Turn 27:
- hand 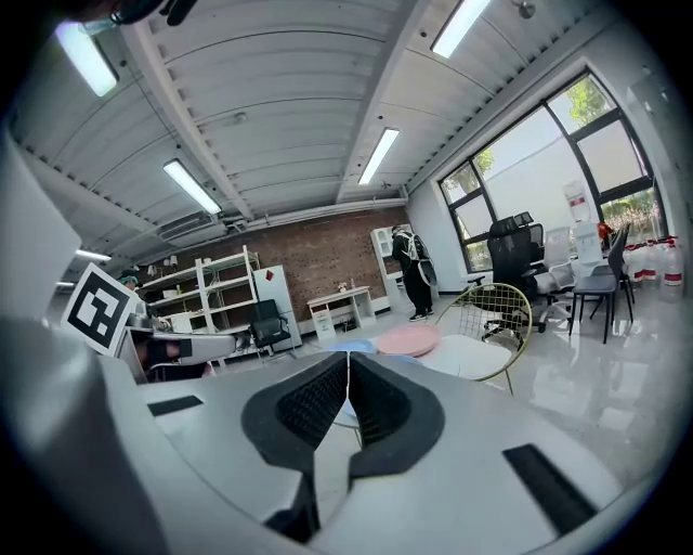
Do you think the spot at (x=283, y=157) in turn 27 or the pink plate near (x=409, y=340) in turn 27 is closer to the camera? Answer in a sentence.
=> Of the spot at (x=283, y=157) in turn 27 and the pink plate near (x=409, y=340) in turn 27, the one in front from the camera's view is the pink plate near (x=409, y=340) in turn 27.
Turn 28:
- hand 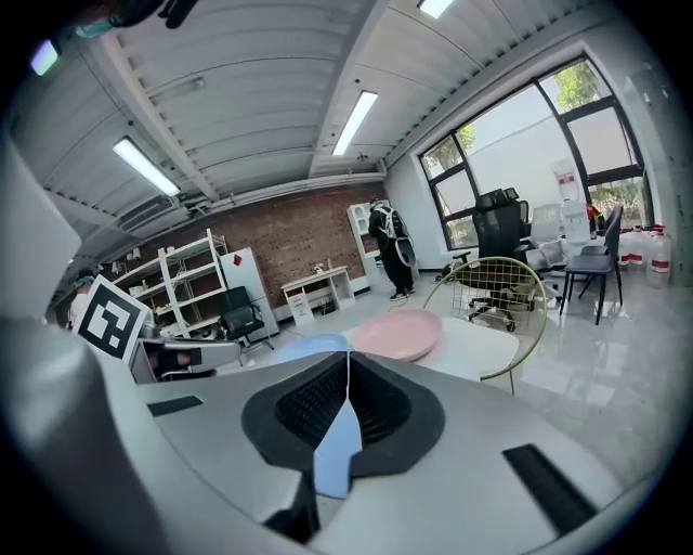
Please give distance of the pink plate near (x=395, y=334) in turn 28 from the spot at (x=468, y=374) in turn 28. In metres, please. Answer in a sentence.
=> The distance from the pink plate near (x=395, y=334) in turn 28 to the spot at (x=468, y=374) in turn 28 is 0.23 meters.
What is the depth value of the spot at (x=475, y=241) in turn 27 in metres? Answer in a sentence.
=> The camera is separated from the spot at (x=475, y=241) in turn 27 by 2.71 meters.
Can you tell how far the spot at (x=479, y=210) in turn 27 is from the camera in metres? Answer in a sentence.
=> The distance from the camera to the spot at (x=479, y=210) in turn 27 is 2.47 meters.
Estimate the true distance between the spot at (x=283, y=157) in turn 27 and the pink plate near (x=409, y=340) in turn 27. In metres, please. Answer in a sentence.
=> The pink plate near (x=409, y=340) in turn 27 lies at a distance from the spot at (x=283, y=157) in turn 27 of about 2.63 meters.
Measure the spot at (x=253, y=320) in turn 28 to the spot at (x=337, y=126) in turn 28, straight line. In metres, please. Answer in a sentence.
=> The Euclidean distance from the spot at (x=253, y=320) in turn 28 to the spot at (x=337, y=126) in turn 28 measures 2.98 meters.
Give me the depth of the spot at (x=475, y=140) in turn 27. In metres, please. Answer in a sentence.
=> The spot at (x=475, y=140) in turn 27 sits 1.79 meters from the camera.
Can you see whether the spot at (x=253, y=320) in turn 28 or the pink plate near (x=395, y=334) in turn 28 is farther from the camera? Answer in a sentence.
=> Of the spot at (x=253, y=320) in turn 28 and the pink plate near (x=395, y=334) in turn 28, the more remote from the camera is the spot at (x=253, y=320) in turn 28.
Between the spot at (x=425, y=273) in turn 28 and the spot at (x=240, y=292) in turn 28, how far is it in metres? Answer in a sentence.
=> The real-world distance between the spot at (x=240, y=292) in turn 28 and the spot at (x=425, y=273) in turn 28 is approximately 3.59 meters.
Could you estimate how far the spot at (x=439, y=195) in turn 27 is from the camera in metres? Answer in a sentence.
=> The distance from the camera to the spot at (x=439, y=195) in turn 27 is 3.08 meters.
